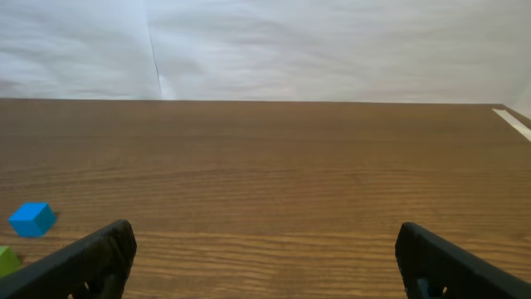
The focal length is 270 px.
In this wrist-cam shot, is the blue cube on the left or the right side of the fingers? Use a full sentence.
With the gripper as reference, the blue cube sits to the left.
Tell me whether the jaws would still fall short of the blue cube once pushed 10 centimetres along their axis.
Yes
